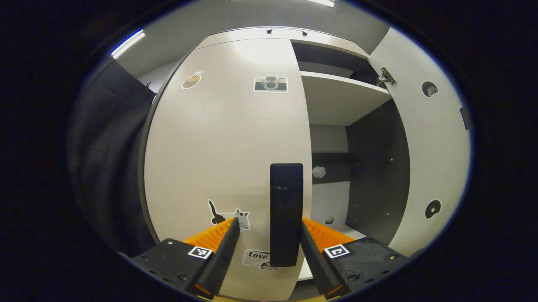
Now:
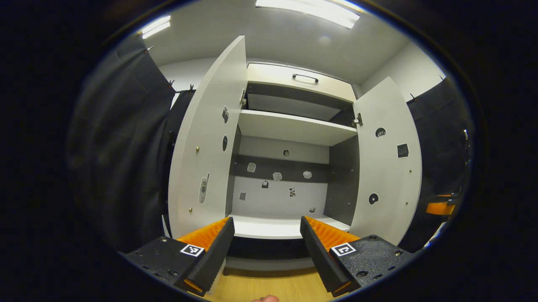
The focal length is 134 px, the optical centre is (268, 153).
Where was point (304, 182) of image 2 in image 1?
[316, 184]
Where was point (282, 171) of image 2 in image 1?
hidden
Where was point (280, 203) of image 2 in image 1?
hidden
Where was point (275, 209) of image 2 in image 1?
hidden
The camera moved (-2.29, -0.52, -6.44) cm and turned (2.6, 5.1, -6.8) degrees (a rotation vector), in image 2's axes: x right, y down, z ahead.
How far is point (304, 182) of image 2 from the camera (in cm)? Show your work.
In image 1: (316, 184)
Lens distortion: too large to triangulate
Depth by eye ≈ 20.0 cm
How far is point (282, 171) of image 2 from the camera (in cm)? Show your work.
In image 1: hidden, so can't triangulate
Depth by eye ≈ 20.3 cm
